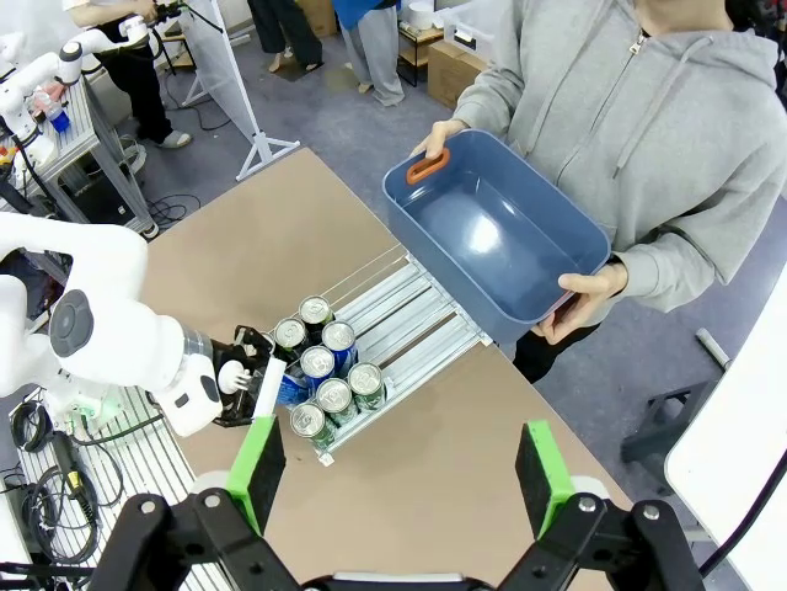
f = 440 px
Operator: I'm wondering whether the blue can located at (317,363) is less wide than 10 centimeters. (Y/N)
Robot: Y
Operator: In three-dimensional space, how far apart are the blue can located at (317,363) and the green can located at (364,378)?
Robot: About 75 millimeters
